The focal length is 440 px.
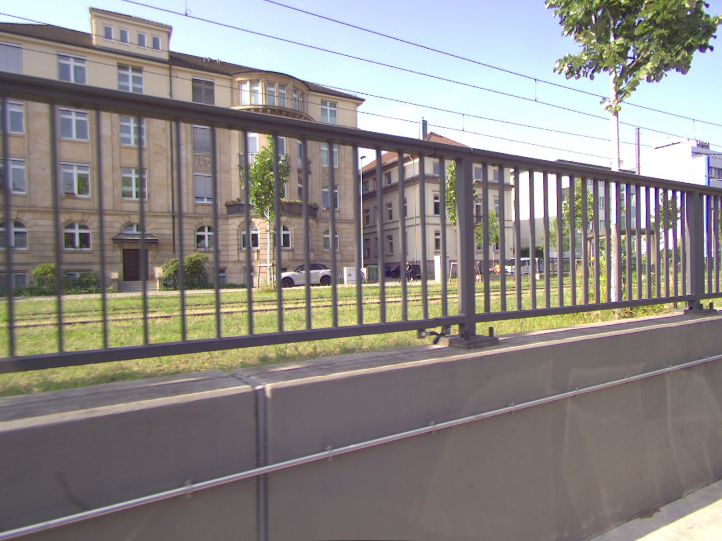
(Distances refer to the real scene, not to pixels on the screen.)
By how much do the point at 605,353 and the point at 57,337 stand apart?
548cm

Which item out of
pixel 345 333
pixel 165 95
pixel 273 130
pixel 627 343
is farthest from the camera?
pixel 345 333

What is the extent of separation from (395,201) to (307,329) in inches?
123

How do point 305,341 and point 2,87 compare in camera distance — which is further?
point 305,341

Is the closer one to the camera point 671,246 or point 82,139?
point 82,139

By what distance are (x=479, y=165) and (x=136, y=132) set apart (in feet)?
5.48

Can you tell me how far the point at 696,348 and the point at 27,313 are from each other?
10524 mm

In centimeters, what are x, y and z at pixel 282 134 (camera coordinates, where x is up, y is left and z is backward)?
(55, 33, -188)

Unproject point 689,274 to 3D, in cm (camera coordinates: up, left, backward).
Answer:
(-3, -269, -360)

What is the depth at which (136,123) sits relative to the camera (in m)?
1.61

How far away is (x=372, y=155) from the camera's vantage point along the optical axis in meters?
2.12

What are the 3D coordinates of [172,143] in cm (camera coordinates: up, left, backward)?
(46, 71, -169)

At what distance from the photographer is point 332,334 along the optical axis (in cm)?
465

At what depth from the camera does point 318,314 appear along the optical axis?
22.8 feet

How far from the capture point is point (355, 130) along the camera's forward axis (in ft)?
6.45

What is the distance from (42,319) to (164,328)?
3509 millimetres

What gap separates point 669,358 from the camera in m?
2.98

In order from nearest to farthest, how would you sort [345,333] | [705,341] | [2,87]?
1. [2,87]
2. [705,341]
3. [345,333]

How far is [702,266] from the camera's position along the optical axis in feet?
12.3

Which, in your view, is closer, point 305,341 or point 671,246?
point 671,246

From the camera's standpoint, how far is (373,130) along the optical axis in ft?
6.61

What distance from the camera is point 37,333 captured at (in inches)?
219

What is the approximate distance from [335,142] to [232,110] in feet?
1.59
